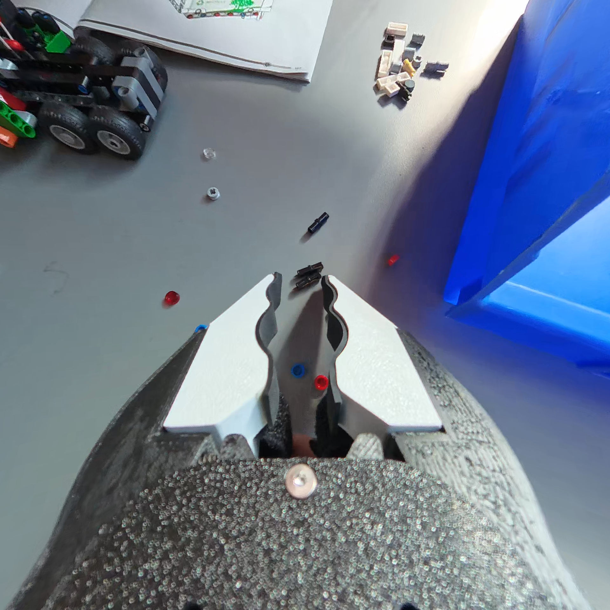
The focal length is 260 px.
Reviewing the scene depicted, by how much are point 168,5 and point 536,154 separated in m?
0.28

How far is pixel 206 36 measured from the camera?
0.20m

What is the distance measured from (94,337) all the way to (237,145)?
0.514 ft

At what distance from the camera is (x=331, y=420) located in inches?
5.31

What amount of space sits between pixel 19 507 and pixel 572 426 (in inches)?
11.41

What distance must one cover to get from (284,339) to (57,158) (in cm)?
21.0

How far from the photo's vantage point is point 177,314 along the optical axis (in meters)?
0.15

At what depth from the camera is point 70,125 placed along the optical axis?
15.9 cm

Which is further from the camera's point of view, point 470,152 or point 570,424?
point 470,152

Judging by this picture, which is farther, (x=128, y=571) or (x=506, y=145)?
(x=506, y=145)

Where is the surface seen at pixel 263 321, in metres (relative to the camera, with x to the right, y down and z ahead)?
(-0.016, 0.006, 0.099)

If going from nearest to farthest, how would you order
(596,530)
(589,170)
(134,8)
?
(589,170) → (596,530) → (134,8)

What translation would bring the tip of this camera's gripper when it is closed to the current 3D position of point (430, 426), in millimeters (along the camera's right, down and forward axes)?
(32, 45, -89)

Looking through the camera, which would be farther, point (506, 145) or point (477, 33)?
point (477, 33)

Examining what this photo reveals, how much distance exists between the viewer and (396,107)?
0.19 m

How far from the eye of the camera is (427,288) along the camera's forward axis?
0.510 ft

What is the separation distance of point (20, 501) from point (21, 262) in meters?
0.14

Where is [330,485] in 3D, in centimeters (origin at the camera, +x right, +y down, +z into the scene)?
(0.5, 3.5, 4.9)

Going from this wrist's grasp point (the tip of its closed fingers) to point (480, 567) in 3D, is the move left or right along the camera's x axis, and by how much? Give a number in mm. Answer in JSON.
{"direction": "right", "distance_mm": 28}

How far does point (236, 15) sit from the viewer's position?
20.5 cm

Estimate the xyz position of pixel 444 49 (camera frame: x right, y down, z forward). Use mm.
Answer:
(110, -201, 201)

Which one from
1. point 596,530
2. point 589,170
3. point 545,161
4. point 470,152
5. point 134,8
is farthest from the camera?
point 134,8

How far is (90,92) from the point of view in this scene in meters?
0.17

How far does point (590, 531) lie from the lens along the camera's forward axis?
0.12 metres

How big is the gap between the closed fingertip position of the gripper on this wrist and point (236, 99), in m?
0.15

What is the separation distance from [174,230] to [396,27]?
23.7cm

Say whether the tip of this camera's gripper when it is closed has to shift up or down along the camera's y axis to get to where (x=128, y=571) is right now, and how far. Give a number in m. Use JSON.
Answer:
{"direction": "down", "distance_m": 0.056}
